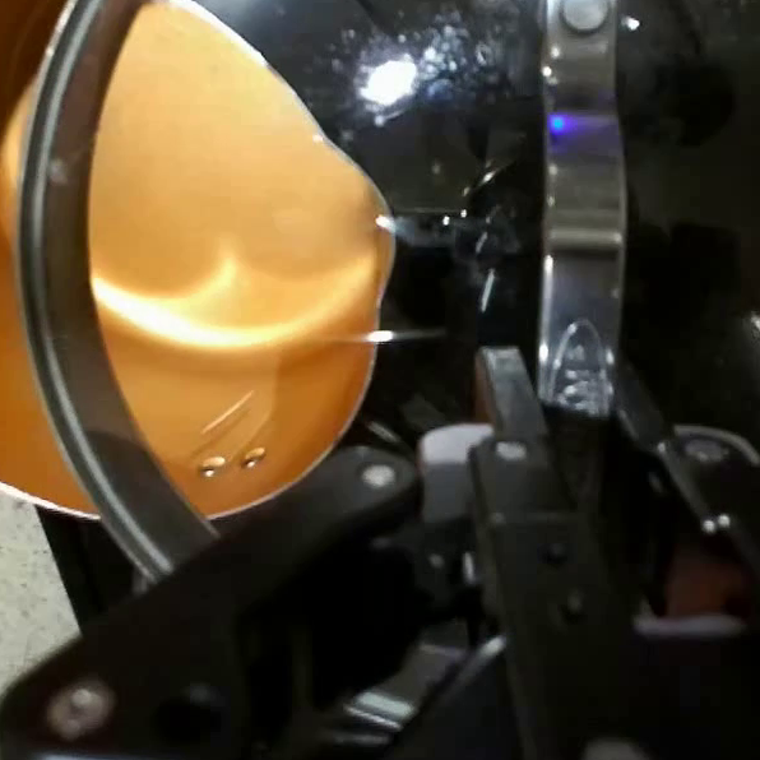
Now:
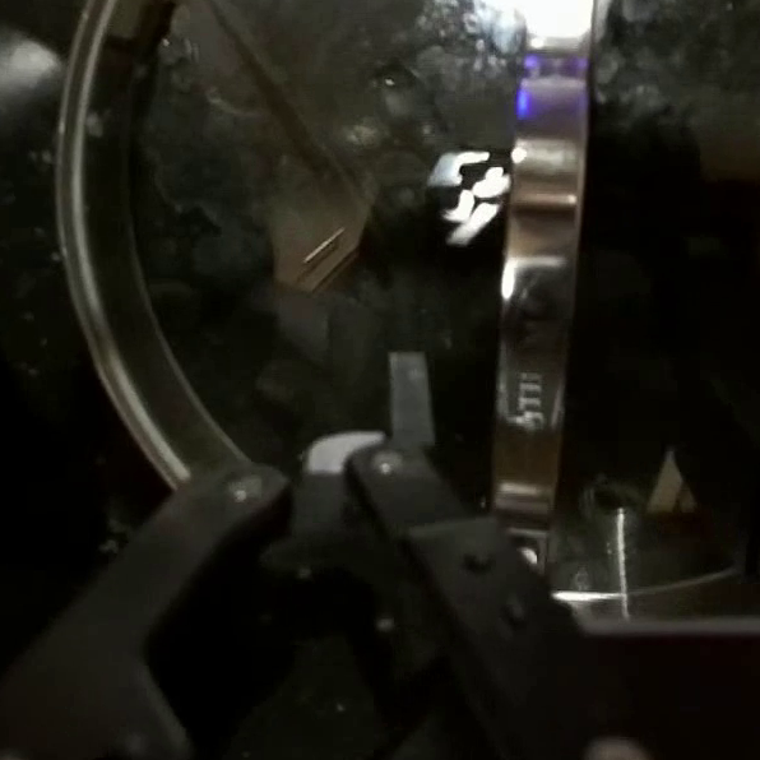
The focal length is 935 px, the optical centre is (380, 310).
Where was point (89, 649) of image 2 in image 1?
on the gripper
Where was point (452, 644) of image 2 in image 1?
on the gripper
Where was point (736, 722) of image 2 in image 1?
on the gripper
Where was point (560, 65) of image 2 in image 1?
moved
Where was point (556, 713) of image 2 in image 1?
on the gripper
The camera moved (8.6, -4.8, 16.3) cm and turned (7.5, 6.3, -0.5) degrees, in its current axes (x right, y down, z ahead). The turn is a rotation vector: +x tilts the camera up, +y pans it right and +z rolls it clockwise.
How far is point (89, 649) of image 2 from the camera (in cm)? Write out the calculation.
In image 1: it moves with the camera, so can't triangulate
Depth ~ 9.0 cm
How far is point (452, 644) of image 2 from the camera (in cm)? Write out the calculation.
In image 1: it moves with the camera, so can't triangulate
Depth ~ 8.6 cm
